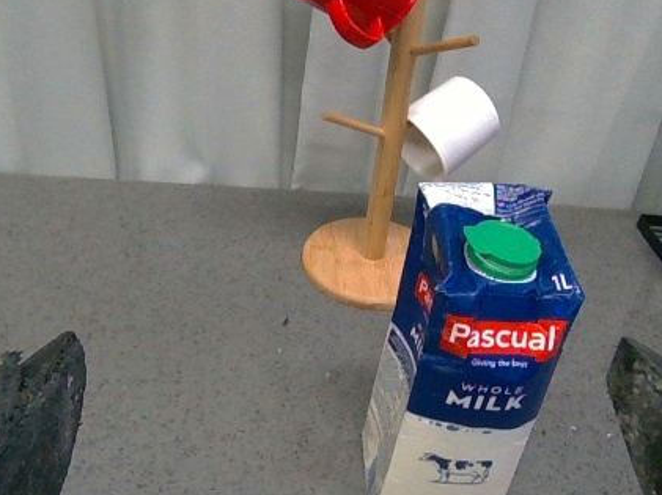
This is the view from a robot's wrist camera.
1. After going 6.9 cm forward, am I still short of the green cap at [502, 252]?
yes
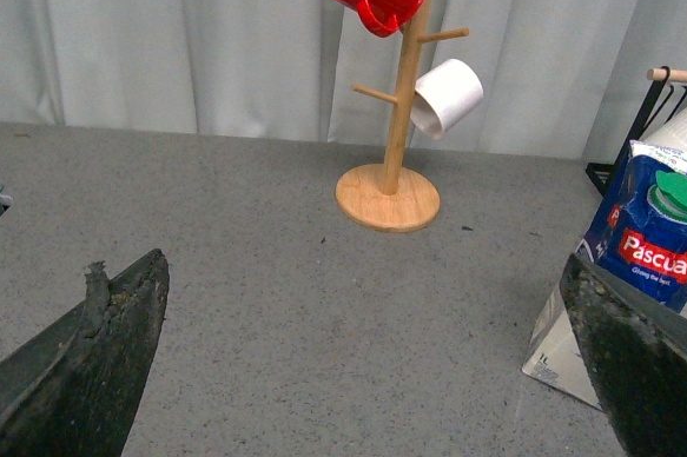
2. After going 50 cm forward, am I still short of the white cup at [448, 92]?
no
